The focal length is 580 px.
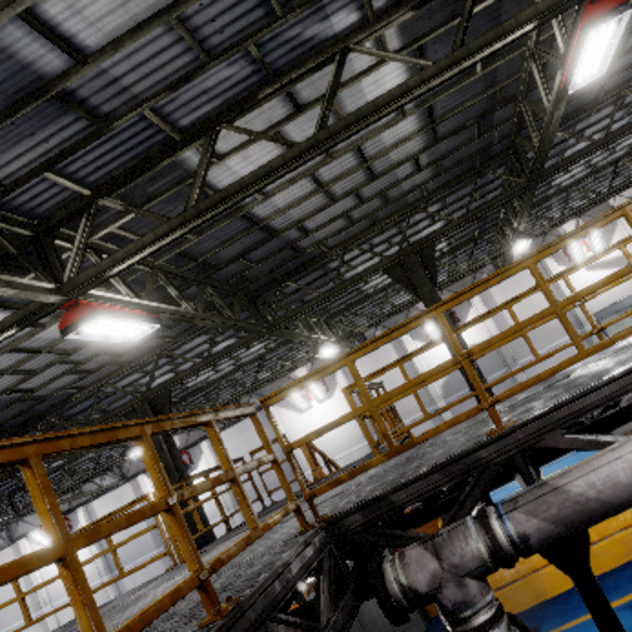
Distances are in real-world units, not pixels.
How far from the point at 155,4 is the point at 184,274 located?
22.2ft

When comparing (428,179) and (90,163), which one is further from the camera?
(428,179)

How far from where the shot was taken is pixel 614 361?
19.7 feet

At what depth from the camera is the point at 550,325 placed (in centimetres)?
2745

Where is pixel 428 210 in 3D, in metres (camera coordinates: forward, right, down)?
(15.78, 3.16, -2.95)

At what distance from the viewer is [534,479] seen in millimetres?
5198

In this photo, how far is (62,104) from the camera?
20.3 ft

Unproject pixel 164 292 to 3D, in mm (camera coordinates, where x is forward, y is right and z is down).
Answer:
(12579, -3128, -532)

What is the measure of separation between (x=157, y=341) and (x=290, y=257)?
14.1ft

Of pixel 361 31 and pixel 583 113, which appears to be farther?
pixel 583 113

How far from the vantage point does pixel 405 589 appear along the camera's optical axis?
489cm

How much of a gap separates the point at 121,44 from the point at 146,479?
29.6 m

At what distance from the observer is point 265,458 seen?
5.55m

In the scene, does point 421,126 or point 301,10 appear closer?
point 301,10

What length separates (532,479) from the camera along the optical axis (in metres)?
5.20

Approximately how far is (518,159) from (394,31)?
24.1 ft

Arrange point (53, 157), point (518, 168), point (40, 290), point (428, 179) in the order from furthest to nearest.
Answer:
point (518, 168) → point (428, 179) → point (40, 290) → point (53, 157)

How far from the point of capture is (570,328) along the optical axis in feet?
17.2

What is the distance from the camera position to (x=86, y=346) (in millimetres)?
13310

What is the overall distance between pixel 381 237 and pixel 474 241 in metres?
7.59

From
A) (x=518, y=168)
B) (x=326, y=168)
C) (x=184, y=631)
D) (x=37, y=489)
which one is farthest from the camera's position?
(x=518, y=168)

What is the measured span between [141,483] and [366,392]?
2939 cm

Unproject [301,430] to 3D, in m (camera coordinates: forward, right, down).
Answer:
(30.37, -0.63, 5.83)
